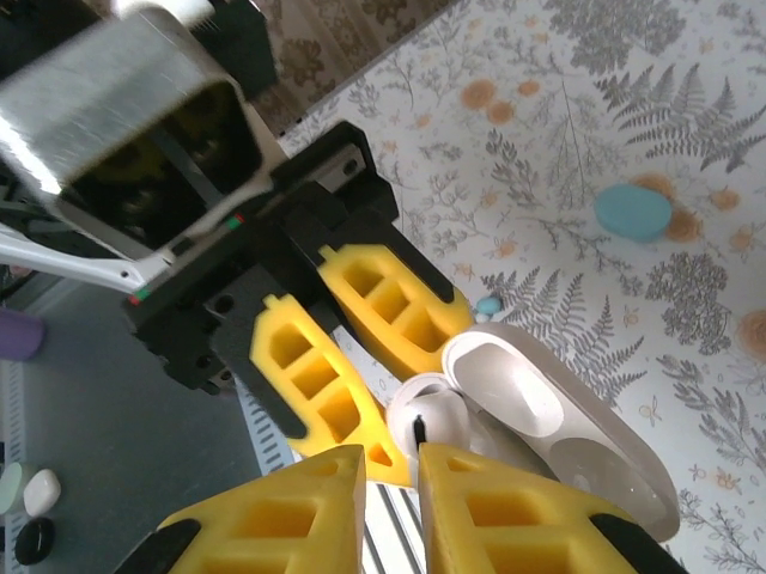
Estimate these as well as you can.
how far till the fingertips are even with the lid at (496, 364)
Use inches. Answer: 0.7 inches ahead.
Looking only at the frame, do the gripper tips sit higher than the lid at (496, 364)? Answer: No.
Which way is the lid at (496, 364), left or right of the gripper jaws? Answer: Right, no doubt.
